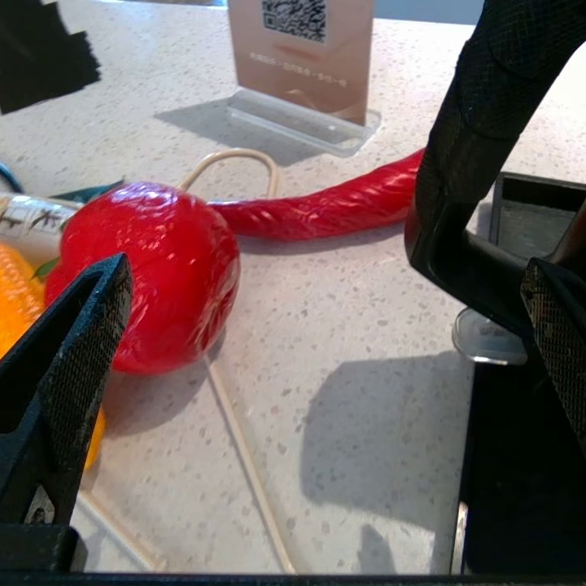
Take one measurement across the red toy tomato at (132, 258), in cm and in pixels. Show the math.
True size ≈ 7.2 cm
Edge pixels: (81, 209), (216, 339)
Size in the image = sqrt((216 - 81)^2 + (339 - 209)^2) = 187 px
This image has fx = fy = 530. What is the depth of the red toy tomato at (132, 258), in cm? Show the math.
Depth = focal length * true size / size in the image = 530 * 7.2 / 187 = 20.4 cm
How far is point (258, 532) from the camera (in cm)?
20.1
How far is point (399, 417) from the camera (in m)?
0.227
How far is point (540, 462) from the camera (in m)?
0.207
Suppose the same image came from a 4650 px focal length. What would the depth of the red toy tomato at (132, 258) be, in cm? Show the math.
Depth = focal length * true size / size in the image = 4650 * 7.2 / 187 = 179.0 cm
